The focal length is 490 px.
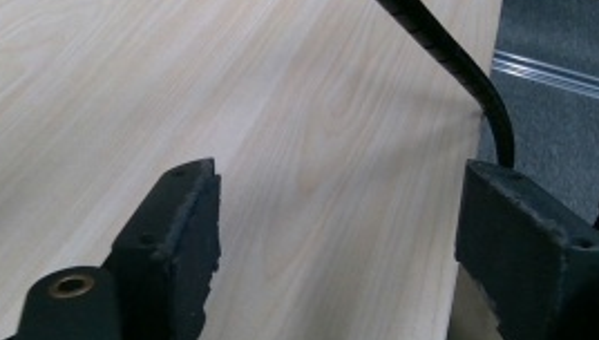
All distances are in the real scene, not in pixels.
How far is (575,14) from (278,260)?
1714 millimetres

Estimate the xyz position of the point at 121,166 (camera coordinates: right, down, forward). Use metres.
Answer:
(-0.079, -0.002, 0.216)

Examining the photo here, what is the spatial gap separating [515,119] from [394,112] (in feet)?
3.602

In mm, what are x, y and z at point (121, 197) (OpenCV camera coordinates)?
(-76, 12, 206)

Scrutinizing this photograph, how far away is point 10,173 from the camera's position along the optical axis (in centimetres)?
21.0

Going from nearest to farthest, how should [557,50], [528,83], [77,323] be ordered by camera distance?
[77,323], [528,83], [557,50]

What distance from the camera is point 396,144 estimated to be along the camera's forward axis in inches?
9.30

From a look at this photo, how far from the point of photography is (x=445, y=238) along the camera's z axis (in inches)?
8.05

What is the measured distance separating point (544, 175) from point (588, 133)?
21.6cm

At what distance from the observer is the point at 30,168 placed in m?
0.212

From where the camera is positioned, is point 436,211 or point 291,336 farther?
point 436,211

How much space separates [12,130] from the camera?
225 mm

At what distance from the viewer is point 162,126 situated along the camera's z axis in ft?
0.765

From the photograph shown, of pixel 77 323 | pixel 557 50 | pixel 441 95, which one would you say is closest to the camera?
pixel 77 323

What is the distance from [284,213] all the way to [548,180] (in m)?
1.067

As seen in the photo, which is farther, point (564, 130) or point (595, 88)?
point (595, 88)

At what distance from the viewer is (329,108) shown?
9.78 inches

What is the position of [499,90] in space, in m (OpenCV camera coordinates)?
(0.533, -0.212, 1.292)

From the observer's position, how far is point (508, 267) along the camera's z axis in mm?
87

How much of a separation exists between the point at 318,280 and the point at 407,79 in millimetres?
133

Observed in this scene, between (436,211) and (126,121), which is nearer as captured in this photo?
(436,211)

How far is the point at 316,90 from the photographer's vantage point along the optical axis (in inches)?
10.10

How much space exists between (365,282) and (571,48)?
152.4 cm
